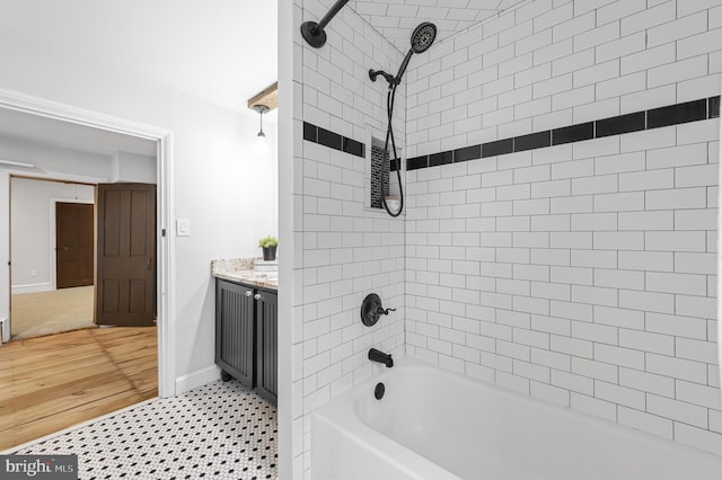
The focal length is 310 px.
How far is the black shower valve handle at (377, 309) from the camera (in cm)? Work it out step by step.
Endpoints: (366, 326), (393, 308)
True span ≈ 16.8 cm
Apparent span = √((393 − 366)² + (326 − 308)²) = 32 px
Depth = focal length × true span ÷ apparent span = 310 × 16.8 ÷ 32 = 162.8 cm
